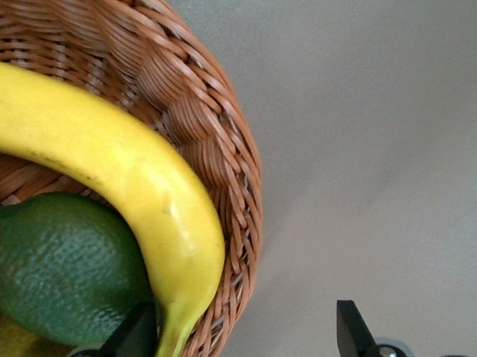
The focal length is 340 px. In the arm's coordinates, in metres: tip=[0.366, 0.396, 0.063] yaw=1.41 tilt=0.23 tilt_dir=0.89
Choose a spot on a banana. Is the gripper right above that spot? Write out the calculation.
Banana: pixel (45, 122)
Where the gripper would land: (244, 303)
Offset right in the picture ≈ -0.074 m
Offset up in the picture ≈ 0.091 m
Picture right, in the arm's axes = (cos(yaw), sin(yaw)) = (cos(1.41), sin(1.41)) = (0.160, 0.987)
Picture up, in the arm's axes = (-sin(yaw), cos(yaw)) = (-0.987, 0.160)
Move = offset right × picture right + offset up × picture up = -0.074 × (0.160, 0.987) + 0.091 × (-0.987, 0.160) = (-0.102, -0.058) m
Goal = tip + move = (0.366, 0.396) + (-0.102, -0.058) = (0.264, 0.338) m
Length of the move = √((-0.102)² + (-0.058)²) = 0.117 m
Lined up (within 0.02 m)? 0.117 ≥ 0.02, so no
